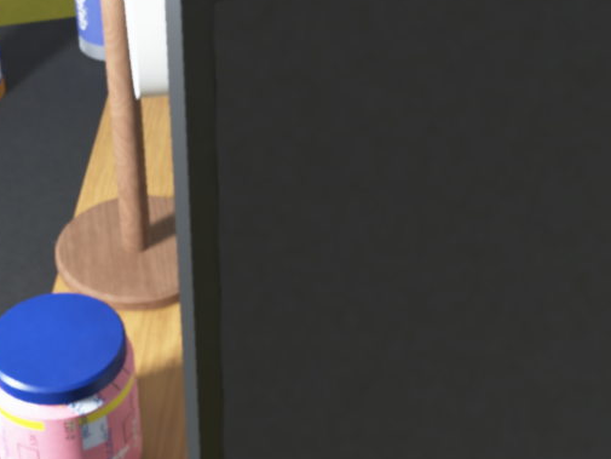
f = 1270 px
The photo places the jar located at (63, 399) at a depth of 717 millimetres.
The z-distance from the camera to the surface at (149, 225) is 926 millimetres.
The surface at (376, 66) is at a depth of 357 millimetres.
The surface at (213, 304) appears at a camera distance of 374 millimetres.
From the lens, the surface at (138, 251) is about 932 millimetres away.
The vector from the surface at (75, 246) to the jar located at (63, 399) has a length of 236 millimetres.
Measured from the camera, the surface at (63, 428) is 728 millimetres away.
The surface at (75, 246) lies at roughly 936 millimetres from the camera.
